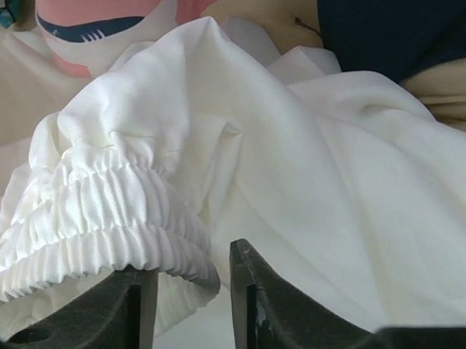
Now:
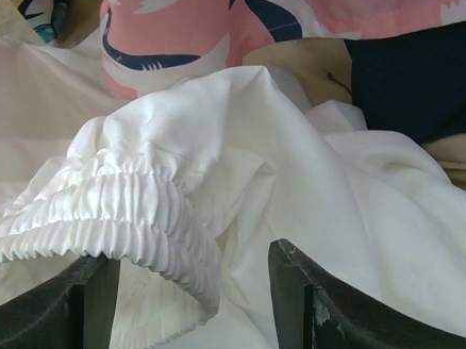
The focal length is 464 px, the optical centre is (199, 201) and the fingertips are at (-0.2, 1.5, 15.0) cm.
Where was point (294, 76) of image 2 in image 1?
[259, 26]
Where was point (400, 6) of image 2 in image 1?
out of view
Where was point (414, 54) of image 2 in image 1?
out of view
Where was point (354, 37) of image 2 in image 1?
out of view
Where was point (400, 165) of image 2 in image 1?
[377, 107]
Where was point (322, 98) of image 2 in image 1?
[290, 45]
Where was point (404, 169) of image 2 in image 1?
[382, 111]
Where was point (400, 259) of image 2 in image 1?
[384, 208]
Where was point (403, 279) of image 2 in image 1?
[388, 230]
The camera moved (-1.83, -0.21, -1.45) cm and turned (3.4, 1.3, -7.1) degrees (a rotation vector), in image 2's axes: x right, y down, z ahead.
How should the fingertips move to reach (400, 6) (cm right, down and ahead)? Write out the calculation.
Match in image 1: out of view, so can't triangulate
Depth ≈ 21.3 cm
Right of the camera ≈ 9.4 cm
Down from the camera ≈ -9.0 cm
Offset = (right, down, depth) - fingertips = (9.4, -9.0, 21.3) - (-0.2, 1.5, 15.0) = (9.6, -10.5, 6.3) cm
Between the fingers? no
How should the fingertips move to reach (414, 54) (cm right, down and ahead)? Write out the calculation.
Match in image 1: out of view, so can't triangulate
Depth ≈ 22.0 cm
Right of the camera = (x - centre x) * depth / focal length = (414 - 199) * 22.0 / 464 = 10.2 cm
Down from the camera = (y - centre y) * depth / focal length = (54 - 201) * 22.0 / 464 = -7.0 cm
Offset = (right, down, depth) - fingertips = (10.2, -7.0, 22.0) - (-0.2, 1.5, 15.0) = (10.4, -8.5, 7.0) cm
Between the fingers? no
